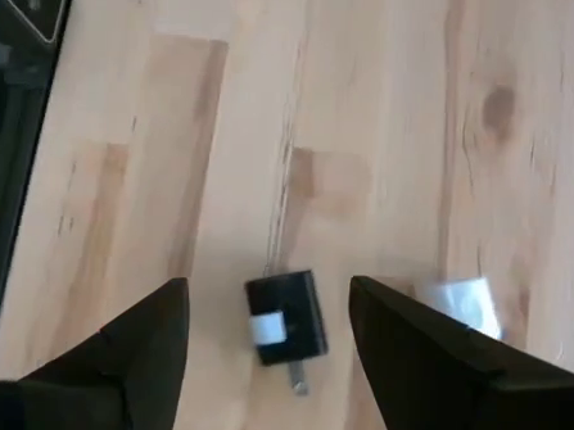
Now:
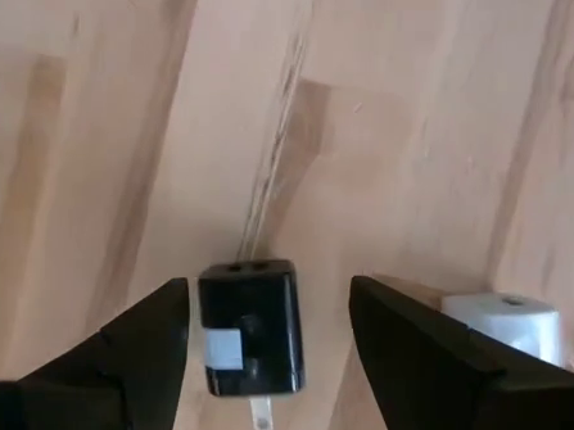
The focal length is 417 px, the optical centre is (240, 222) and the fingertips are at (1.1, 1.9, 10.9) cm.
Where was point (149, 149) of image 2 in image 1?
[192, 206]
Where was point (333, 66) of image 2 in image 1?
[315, 139]
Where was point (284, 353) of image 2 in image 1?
[311, 328]
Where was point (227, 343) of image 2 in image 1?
[271, 324]
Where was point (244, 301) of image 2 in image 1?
[279, 294]
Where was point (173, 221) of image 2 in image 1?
[214, 252]
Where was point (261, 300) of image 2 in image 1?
[291, 293]
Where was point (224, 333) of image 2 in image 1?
[268, 317]
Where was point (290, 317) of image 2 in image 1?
[312, 303]
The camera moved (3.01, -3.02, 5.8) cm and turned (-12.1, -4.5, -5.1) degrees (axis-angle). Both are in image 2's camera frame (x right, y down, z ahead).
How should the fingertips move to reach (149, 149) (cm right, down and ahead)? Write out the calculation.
Match in image 1: (192, 206)
Lens distortion: small
Corrected for the turn = (192, 206) rotated by (12.1, 4.5, 5.1) degrees = (230, 113)
Shift in x = 230 - 149 = 81 px
Pixels from centre = 230 - 240 = -10 px
Depth = (focal length * move right - pixels from centre * move ahead) / shift = (417 * 3.01 - (-10) * 5.8) / 81 = (1255.17 - (-58)) / 81 = 1313.17 / 81 = 16.2 cm
Right of the camera = (x - centre x) * depth / focal length = (149 - 240) * 16.2 / 417 = -3.5 cm
Down from the camera = (y - centre y) * depth / focal length = (149 - 222) * 16.2 / 417 = -2.8 cm
Offset = (right, down, depth) - fingertips = (-3.5, -2.8, 16.2) - (1.1, 1.9, 10.9) = (-4.6, -4.7, 5.3) cm
Would closing now pinch that exact spot? no
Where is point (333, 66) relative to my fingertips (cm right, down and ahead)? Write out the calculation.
Match in image 1: (315, 139)
Lens distortion: small
Corrected for the turn = (315, 139) rotated by (12.1, 4.5, 5.1) degrees = (368, 49)
Shift in x = 368 - 333 = 35 px
Pixels from centre = 368 - 240 = 128 px
Depth = (focal length * move right - pixels from centre * move ahead) / shift = (417 * 3.01 - 128 * 5.8) / 35 = (1255.17 - 742.4) / 35 = 512.77 / 35 = 14.7 cm
Right of the camera = (x - centre x) * depth / focal length = (333 - 240) * 14.7 / 417 = 3.3 cm
Down from the camera = (y - centre y) * depth / focal length = (66 - 222) * 14.7 / 417 = -5.5 cm
Offset = (right, down, depth) - fingertips = (3.3, -5.5, 14.7) - (1.1, 1.9, 10.9) = (2.2, -7.4, 3.8) cm
Would closing now pinch that exact spot? no
